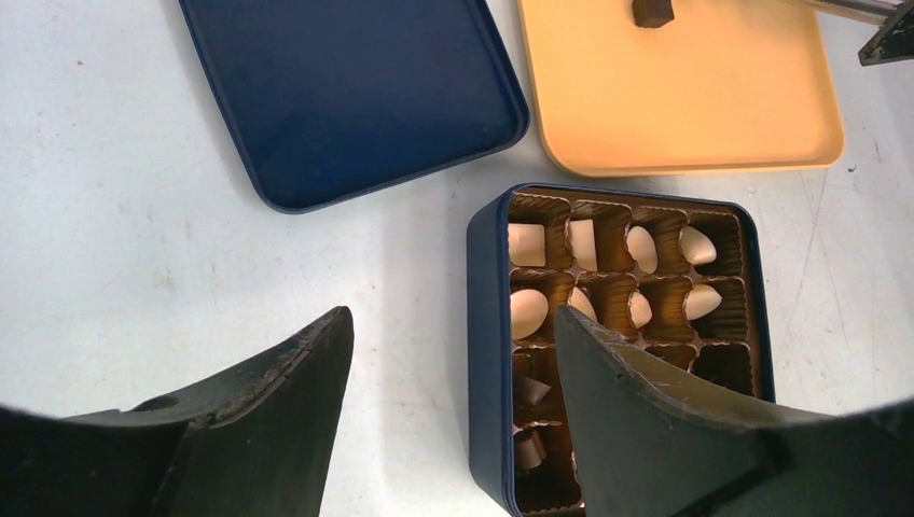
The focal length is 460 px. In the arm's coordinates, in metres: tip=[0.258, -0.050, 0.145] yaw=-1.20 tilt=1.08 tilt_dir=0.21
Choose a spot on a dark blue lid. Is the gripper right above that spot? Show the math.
Dark blue lid: pixel (367, 88)
Where the gripper would land: (390, 327)
Error right in the image ≈ -0.019 m
Error up in the image ≈ 0.151 m
Image right, in the arm's axes = (cos(yaw), sin(yaw)) = (cos(-1.20), sin(-1.20)) = (0.362, -0.932)
Image up, in the arm's axes = (-sin(yaw), cos(yaw)) = (0.932, 0.362)
Move = error right × image right + error up × image up = -0.019 × (0.362, -0.932) + 0.151 × (0.932, 0.362) = (0.134, 0.072) m
Goal = tip + move = (0.258, -0.050) + (0.134, 0.072) = (0.392, 0.022) m
Length of the move = √(0.134² + 0.072²) = 0.152 m
Lined up (within 0.02 m)? 0.152 ≥ 0.02, so no
